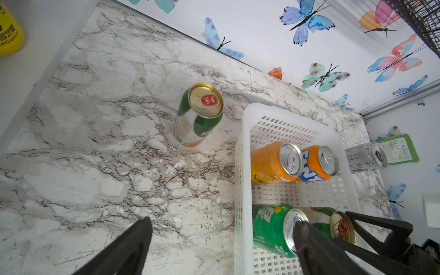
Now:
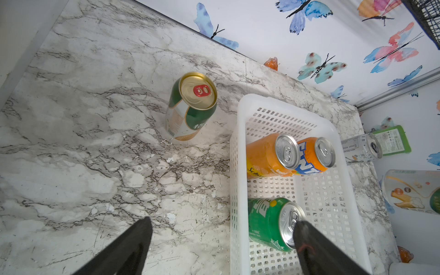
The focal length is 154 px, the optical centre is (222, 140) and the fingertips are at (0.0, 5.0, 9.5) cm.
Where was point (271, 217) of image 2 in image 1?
[275, 223]
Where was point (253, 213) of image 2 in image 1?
[258, 219]
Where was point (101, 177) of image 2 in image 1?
[113, 181]
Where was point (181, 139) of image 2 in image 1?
[188, 146]
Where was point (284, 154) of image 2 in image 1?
[288, 162]
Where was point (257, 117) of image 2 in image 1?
[261, 125]
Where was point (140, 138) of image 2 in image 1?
[149, 144]
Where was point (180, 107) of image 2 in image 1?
[188, 115]
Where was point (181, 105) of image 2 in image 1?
[190, 113]
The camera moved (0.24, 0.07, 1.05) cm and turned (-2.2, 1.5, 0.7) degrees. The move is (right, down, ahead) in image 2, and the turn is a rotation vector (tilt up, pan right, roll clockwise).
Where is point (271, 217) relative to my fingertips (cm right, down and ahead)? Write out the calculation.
Same point in image 1: (275, 223)
Lens distortion: small
With the camera's turn undone = (275, 223) rotated by (2.2, -1.5, -0.7) degrees = (270, 214)
Disparity in y = 214 - 217 = -3 px, too small to triangulate
Depth by eye: about 20.4 cm
Right of the camera: about 6.5 cm
Down from the camera: about 9.5 cm
From the fingertips = (right, down, depth) - fingertips = (6.5, 9.5, 20.4) - (0.0, 5.0, 9.5) = (6.5, 4.5, 10.9) cm
Between the fingers? no
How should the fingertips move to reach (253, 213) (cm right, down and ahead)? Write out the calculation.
Same point in image 1: (258, 219)
Lens distortion: small
With the camera's turn undone = (258, 219) rotated by (2.2, -1.5, -0.7) degrees = (254, 211)
Disparity in y = 211 - 213 = -2 px, too small to triangulate
Depth by eye: about 23.3 cm
Right of the camera: about 4.7 cm
Down from the camera: about 10.4 cm
From the fingertips = (right, down, depth) - fingertips = (4.7, 10.4, 23.3) - (0.0, 5.0, 9.5) = (4.7, 5.4, 13.8) cm
Between the fingers? no
